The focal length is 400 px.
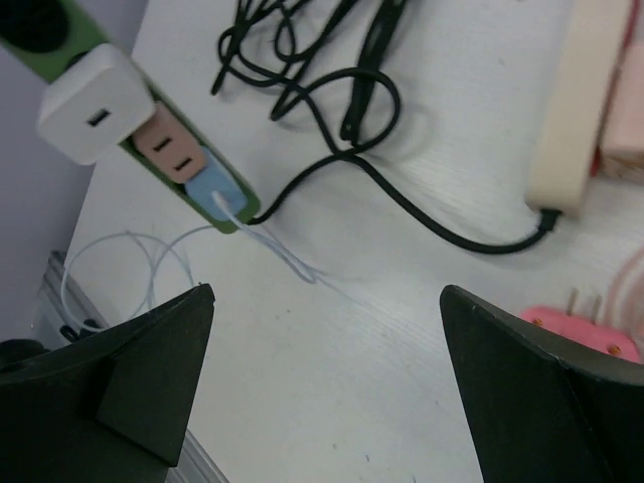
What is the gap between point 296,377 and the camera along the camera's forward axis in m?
0.36

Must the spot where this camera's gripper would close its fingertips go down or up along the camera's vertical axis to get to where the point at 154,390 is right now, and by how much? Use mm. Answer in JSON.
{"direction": "down", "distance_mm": 19}

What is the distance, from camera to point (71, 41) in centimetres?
22.7

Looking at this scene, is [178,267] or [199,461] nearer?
[199,461]

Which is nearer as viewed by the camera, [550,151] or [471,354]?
[471,354]

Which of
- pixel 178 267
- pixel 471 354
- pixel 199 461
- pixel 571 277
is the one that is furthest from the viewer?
pixel 178 267

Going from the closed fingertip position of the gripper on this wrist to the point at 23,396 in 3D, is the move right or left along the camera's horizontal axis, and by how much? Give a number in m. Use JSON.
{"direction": "left", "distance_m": 0.044}

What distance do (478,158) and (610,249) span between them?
103 mm

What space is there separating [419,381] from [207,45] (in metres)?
0.47

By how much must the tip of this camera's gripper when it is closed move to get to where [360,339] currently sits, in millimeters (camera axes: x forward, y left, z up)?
(177, -27, -58)

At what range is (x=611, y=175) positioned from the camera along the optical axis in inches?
9.15

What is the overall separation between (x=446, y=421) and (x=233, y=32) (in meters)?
0.45

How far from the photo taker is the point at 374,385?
31.4 cm

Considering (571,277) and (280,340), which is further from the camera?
(280,340)

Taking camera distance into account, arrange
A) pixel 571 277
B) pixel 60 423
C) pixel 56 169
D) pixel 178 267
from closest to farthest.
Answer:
pixel 60 423, pixel 571 277, pixel 178 267, pixel 56 169

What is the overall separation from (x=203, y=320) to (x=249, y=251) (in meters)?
0.28

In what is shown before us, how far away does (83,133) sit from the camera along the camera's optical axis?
208 mm

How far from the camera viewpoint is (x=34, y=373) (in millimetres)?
67

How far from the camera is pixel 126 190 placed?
58.2 centimetres

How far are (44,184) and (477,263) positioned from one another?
26.63 inches

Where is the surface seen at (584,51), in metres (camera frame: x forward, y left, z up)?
(0.214, -0.139, 0.107)

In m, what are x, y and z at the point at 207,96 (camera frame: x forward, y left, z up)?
(0.489, 0.152, 0.188)

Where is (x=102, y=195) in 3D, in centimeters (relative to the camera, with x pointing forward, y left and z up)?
(62.3, 36.2, 8.3)

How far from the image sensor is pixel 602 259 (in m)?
0.24

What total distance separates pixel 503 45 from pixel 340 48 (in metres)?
0.15

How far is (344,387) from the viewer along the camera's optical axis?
1.083ft

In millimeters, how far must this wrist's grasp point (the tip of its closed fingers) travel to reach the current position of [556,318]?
162
